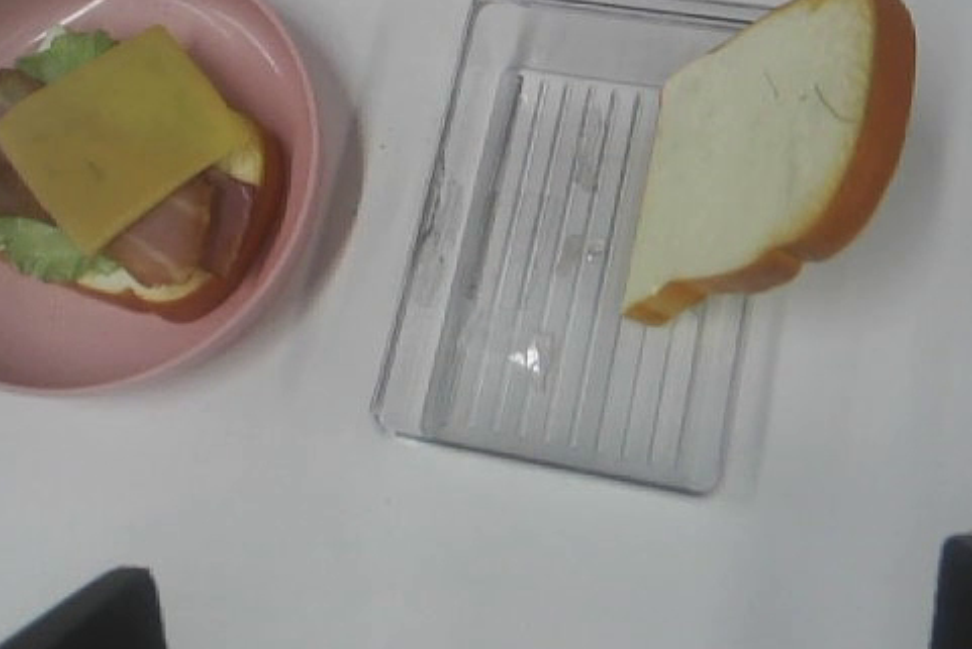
Please tell me whether the bread slice at (783,124) or the yellow cheese square is farther from the camera.
the yellow cheese square

The yellow cheese square — how wide is it in reality?
8.6 cm

Find the depth of the plate at (15,330).
44.5 cm

